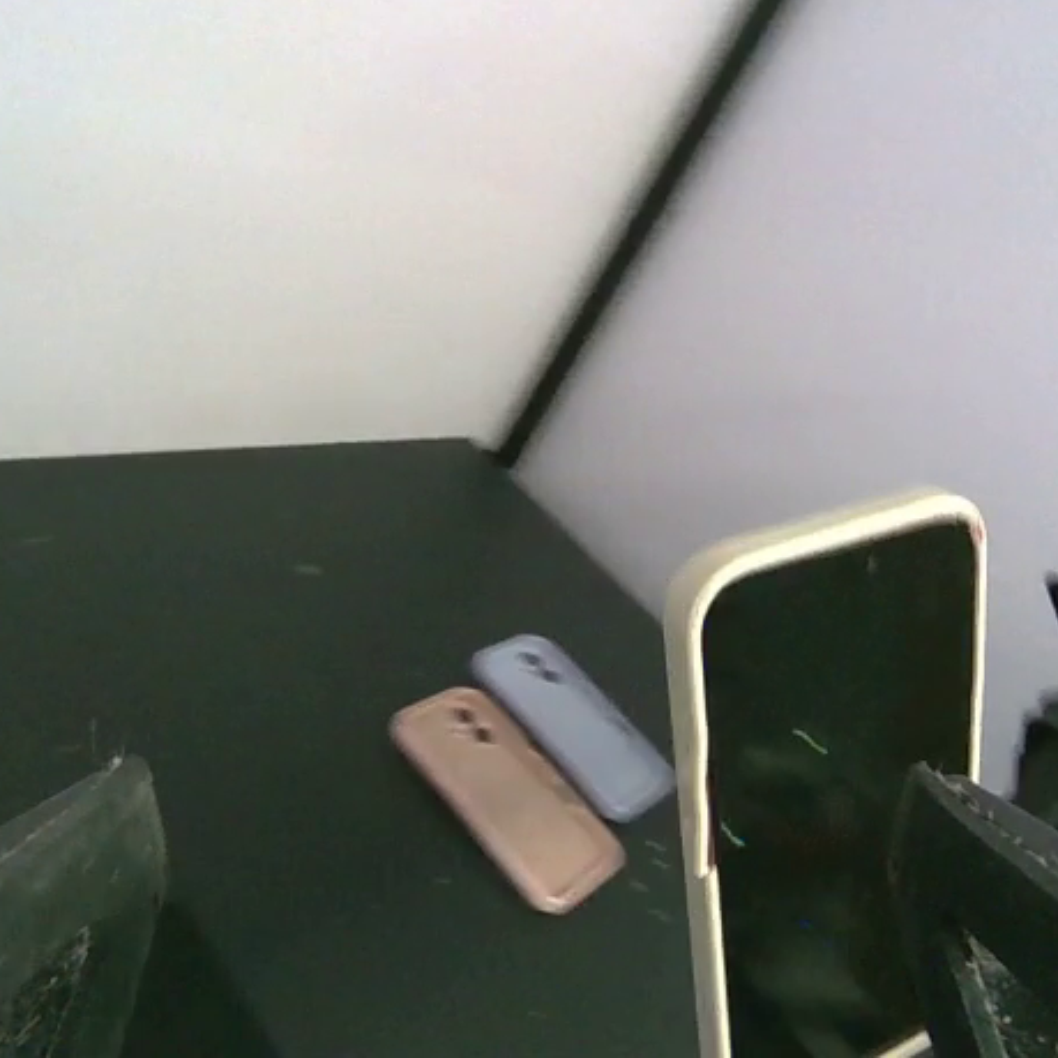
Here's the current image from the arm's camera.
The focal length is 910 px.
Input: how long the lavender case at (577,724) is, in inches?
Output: 6.3 in
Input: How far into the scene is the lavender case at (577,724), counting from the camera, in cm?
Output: 65.2 cm
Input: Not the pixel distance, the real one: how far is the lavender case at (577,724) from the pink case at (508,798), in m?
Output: 0.103 m
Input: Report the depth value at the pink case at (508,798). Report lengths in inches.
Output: 22.2 in
